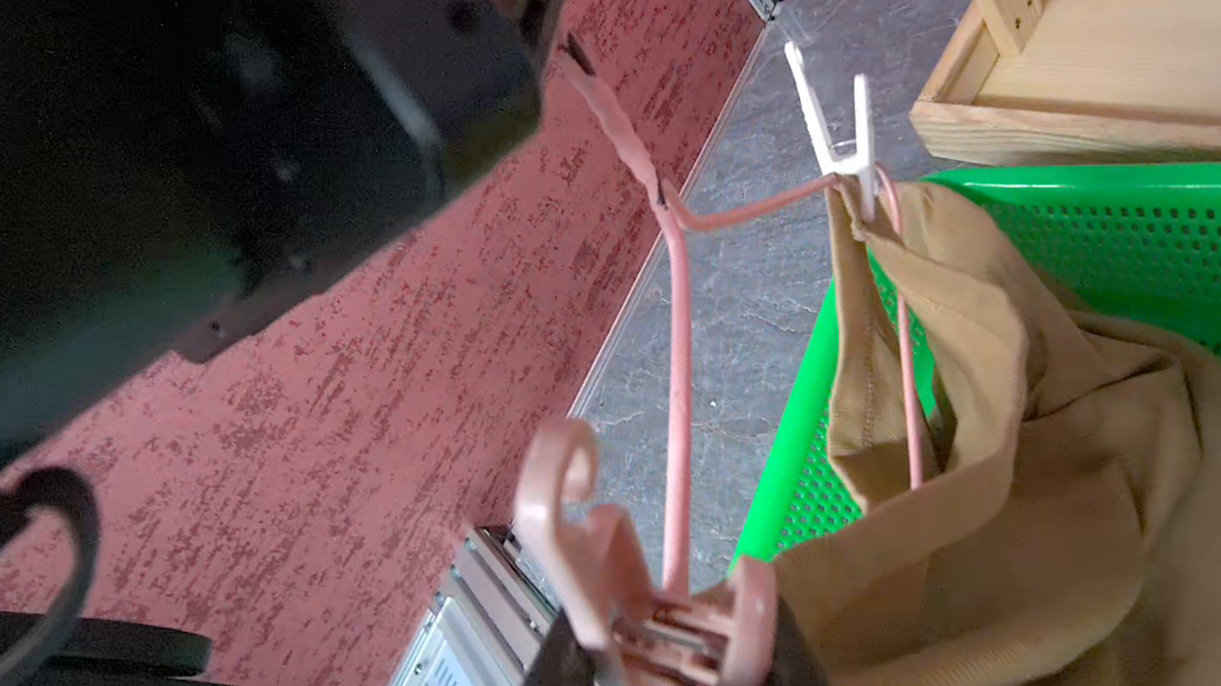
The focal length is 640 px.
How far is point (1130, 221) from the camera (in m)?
0.35
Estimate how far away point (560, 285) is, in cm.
74.6
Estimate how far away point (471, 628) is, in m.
0.65
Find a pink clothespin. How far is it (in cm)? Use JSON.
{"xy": [710, 671], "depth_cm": 8.2}
